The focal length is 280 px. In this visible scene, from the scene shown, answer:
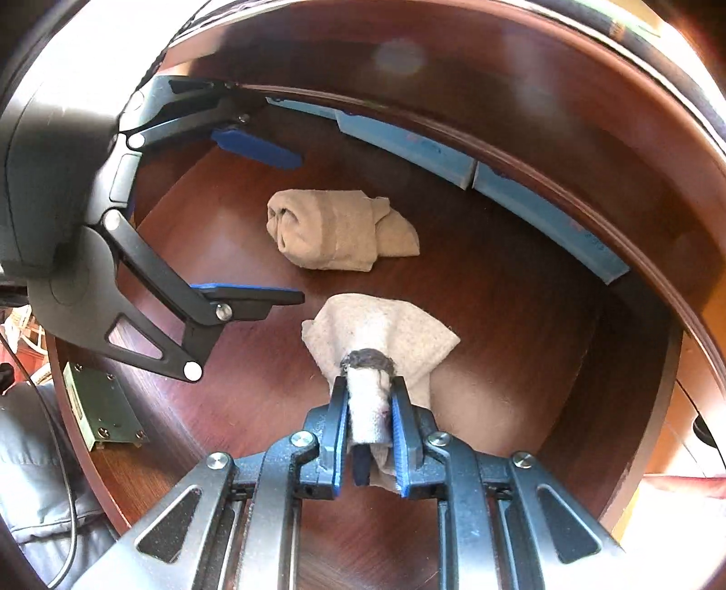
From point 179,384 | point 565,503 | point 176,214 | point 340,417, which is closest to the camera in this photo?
point 565,503

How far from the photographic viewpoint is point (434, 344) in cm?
13.1

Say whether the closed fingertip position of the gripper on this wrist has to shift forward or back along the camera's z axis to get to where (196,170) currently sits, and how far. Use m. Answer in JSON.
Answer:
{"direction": "forward", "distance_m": 0.142}

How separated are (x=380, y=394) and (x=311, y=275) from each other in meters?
0.13

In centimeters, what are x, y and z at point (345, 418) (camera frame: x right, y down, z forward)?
(-0.7, 3.6, 9.1)

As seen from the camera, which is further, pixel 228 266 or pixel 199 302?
pixel 228 266

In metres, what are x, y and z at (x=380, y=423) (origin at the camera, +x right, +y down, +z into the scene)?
(0.005, 0.038, 0.093)

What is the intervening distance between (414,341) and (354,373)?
0.04 meters

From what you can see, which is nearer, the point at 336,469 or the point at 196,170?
the point at 336,469

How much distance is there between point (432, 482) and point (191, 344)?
0.12 m

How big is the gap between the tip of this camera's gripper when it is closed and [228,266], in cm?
16.9

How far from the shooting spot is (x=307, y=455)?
0.07 meters

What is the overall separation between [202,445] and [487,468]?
20.4 cm

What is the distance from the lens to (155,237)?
9.58 inches

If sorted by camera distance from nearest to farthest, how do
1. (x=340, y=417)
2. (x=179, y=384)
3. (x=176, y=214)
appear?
(x=340, y=417), (x=179, y=384), (x=176, y=214)

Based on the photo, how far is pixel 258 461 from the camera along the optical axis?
69mm

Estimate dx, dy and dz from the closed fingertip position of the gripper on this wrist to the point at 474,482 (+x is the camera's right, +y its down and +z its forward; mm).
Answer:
(25, 5, -73)

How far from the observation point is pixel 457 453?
0.07 m

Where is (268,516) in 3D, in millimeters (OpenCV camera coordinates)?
(-21, 44, 47)

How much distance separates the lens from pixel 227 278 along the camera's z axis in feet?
0.71

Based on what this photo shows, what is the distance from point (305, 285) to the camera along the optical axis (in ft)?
0.68

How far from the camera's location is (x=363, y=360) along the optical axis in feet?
0.36

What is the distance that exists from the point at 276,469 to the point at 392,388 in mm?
55

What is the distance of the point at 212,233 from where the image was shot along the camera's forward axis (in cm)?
23.4

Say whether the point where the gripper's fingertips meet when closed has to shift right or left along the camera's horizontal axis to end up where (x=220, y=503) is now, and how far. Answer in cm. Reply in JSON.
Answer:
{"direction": "left", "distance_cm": 3.6}

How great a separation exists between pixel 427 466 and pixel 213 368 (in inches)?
7.21

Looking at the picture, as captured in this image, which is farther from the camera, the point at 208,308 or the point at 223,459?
the point at 208,308
